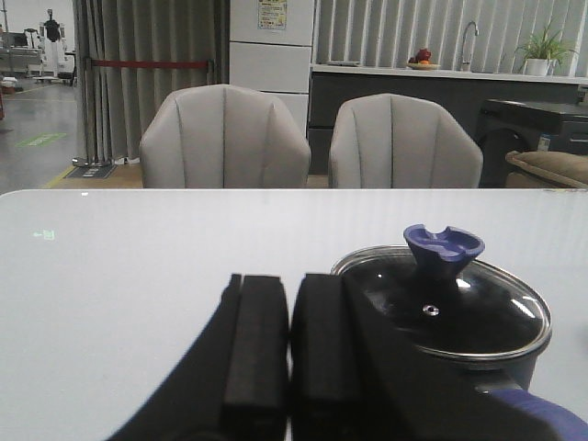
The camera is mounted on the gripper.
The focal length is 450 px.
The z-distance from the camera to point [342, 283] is 11.4 cm.
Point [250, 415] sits 7.3 cm from the camera.
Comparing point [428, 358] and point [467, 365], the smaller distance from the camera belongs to point [428, 358].
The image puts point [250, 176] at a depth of 138.5 cm.
